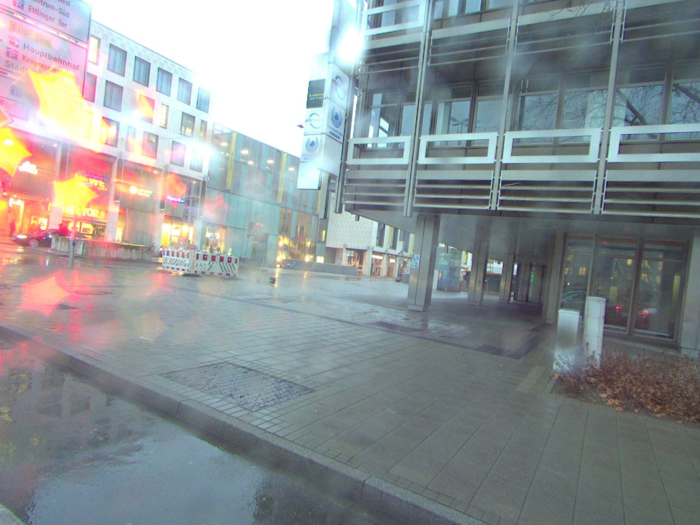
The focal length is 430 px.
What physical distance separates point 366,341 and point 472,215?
22.4 feet

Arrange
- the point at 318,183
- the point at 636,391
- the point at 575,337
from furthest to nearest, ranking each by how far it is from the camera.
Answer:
the point at 318,183 → the point at 575,337 → the point at 636,391

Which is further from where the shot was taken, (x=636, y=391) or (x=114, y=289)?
(x=114, y=289)

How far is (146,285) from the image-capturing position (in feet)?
44.0

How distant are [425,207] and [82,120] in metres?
9.06

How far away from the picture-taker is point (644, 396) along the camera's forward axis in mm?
5638

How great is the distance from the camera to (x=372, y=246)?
75.1 m

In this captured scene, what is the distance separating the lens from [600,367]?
253 inches

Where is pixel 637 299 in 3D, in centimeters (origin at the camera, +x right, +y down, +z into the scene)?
(906, 111, 1322)

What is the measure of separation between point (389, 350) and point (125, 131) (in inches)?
344

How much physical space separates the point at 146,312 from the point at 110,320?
1.15m

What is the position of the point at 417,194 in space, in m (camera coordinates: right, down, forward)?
(2.01, -1.95, 12.81)

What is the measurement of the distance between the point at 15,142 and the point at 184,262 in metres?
33.9

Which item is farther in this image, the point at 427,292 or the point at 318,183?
the point at 318,183

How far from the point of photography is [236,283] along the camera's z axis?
20.8 metres

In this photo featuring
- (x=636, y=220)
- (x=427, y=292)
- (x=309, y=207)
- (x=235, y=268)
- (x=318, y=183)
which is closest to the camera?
(x=636, y=220)

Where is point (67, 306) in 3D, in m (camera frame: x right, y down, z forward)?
(-5.47, 0.82, 8.61)

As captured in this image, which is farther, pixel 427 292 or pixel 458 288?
pixel 458 288

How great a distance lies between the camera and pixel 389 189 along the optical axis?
47.2 ft

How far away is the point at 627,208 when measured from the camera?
428 inches

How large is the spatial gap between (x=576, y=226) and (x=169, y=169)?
46.6 m

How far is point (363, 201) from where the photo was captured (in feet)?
45.1

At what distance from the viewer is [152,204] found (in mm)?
52529
